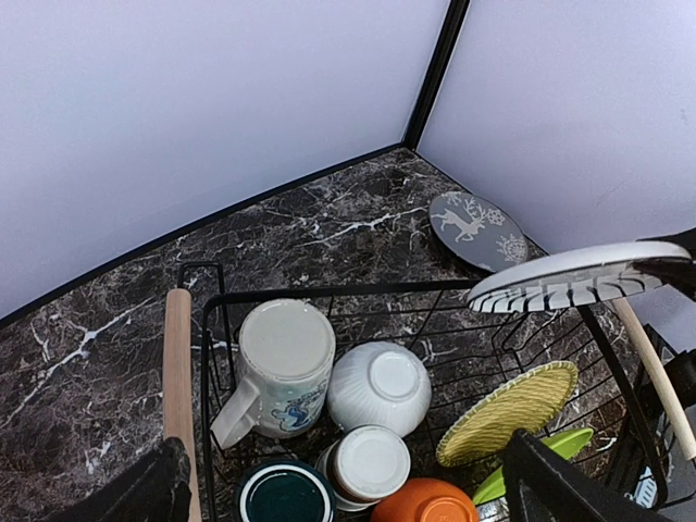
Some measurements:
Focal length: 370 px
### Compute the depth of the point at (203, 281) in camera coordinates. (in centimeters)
49.2

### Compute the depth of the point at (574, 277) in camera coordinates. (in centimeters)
21.7

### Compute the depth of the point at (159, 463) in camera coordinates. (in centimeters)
7.6

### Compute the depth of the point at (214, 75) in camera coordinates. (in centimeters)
43.3

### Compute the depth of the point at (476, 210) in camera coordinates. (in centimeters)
71.1

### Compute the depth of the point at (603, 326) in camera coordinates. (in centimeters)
58.4

